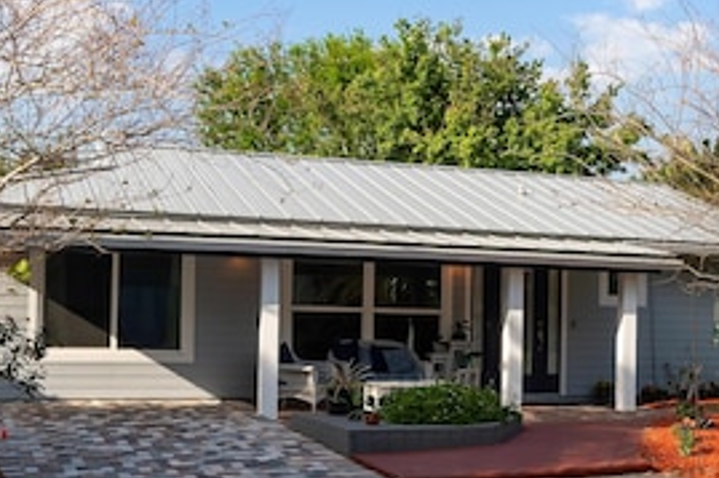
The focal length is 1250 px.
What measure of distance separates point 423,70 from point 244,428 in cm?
2388

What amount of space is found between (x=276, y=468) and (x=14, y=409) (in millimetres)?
4889

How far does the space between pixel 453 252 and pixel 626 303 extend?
2.90m

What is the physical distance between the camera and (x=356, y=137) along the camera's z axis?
40043 mm

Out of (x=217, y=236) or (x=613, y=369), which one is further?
(x=613, y=369)

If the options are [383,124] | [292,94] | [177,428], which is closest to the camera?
[292,94]

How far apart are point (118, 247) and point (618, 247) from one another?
23.0 ft

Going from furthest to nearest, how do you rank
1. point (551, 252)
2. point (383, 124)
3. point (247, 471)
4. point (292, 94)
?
point (383, 124) > point (551, 252) > point (247, 471) > point (292, 94)

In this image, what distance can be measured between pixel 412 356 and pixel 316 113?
23486 mm

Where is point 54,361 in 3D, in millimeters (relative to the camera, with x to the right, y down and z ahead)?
(-3930, 1619, 16767)

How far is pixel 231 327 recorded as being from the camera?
1771 cm

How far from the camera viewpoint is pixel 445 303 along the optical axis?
18982 millimetres

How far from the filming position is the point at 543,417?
1670cm

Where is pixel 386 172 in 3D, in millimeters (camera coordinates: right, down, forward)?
(478, -1144, 21741)

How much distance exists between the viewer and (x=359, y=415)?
46.2 feet

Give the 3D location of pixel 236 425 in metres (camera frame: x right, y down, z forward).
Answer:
(-1.42, 2.19, 14.69)

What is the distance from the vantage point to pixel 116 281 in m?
17.2

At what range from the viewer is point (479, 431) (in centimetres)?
1363

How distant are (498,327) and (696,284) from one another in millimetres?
3059

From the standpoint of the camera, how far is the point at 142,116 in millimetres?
7201

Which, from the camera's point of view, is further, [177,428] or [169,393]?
[169,393]

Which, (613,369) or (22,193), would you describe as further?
(613,369)

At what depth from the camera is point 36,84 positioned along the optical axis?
677 centimetres
